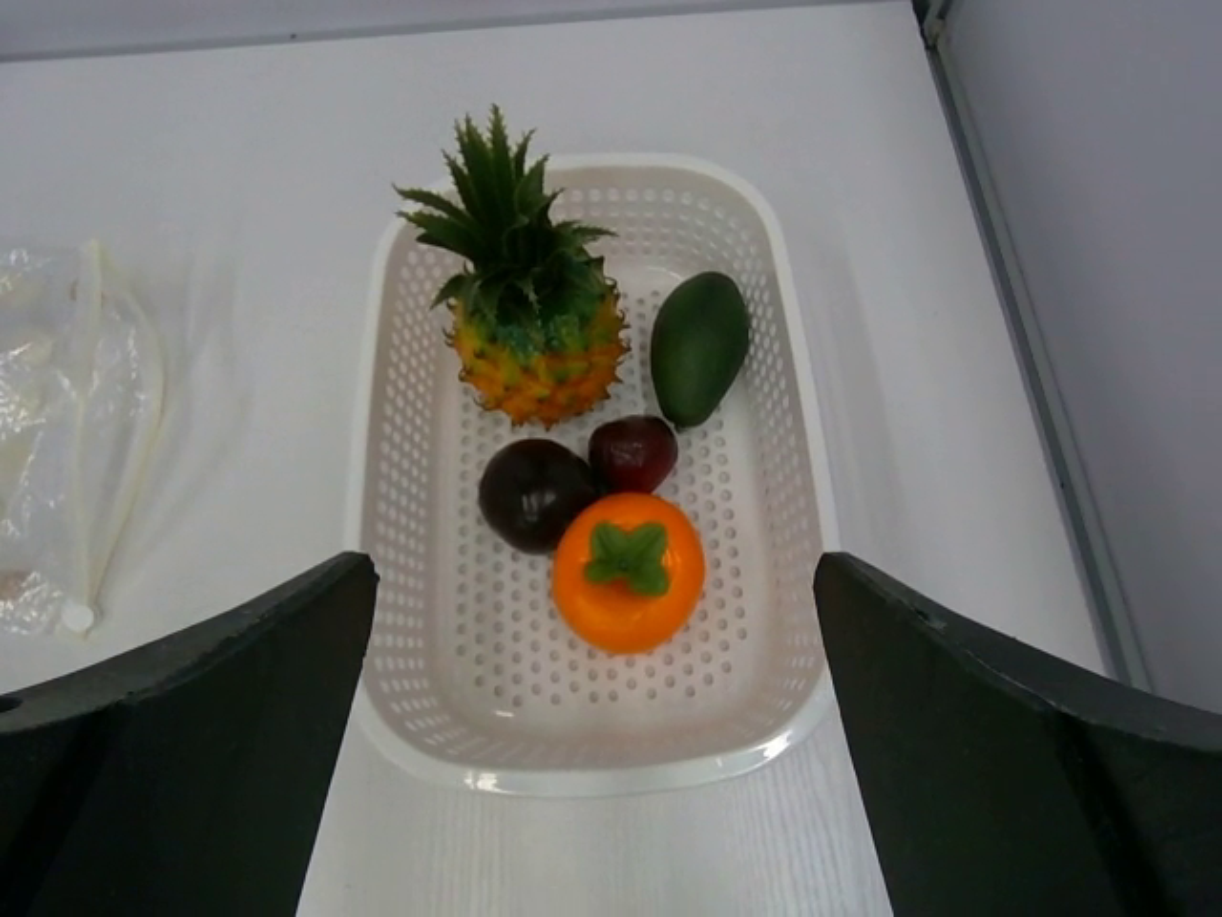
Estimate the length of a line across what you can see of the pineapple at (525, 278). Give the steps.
Physical size ≈ 16.8 cm
Opposite edges: (465, 119), (576, 413)
Size in pixels = √((576 − 465)² + (413 − 119)²) = 314 px
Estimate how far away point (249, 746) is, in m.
0.10
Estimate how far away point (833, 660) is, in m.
0.14
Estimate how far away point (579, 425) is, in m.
0.48
